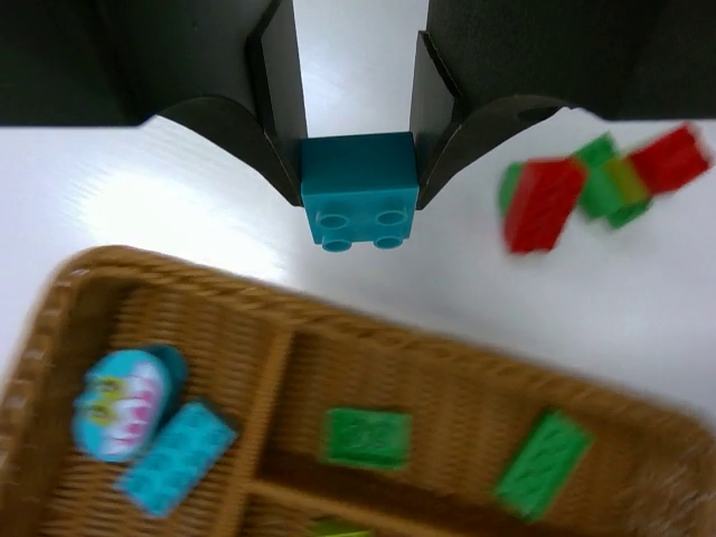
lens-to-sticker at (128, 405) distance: 24.2 centimetres
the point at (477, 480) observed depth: 29.2 centimetres
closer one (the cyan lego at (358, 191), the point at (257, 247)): The cyan lego at (358, 191)
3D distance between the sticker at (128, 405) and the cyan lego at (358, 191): 20.1 centimetres
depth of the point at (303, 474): 25.8 centimetres
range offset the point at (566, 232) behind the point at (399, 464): 4.6 centimetres
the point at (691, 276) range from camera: 32.0 centimetres
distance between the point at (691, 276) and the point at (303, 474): 30.8 centimetres
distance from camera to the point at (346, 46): 30.8 centimetres
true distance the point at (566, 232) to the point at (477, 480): 18.3 centimetres
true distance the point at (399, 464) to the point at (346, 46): 28.1 centimetres
